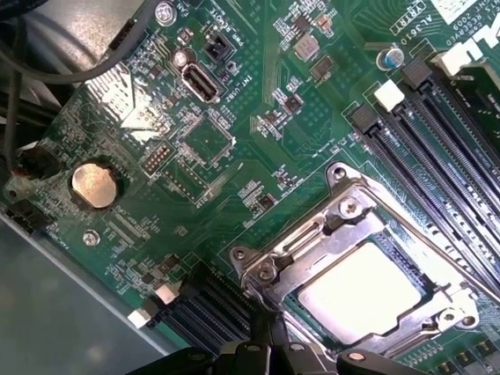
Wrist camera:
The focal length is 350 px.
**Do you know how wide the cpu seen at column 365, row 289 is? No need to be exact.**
4 cm or so.

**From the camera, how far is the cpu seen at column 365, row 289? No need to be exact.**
The cpu seen at column 365, row 289 sits about 15 cm away.

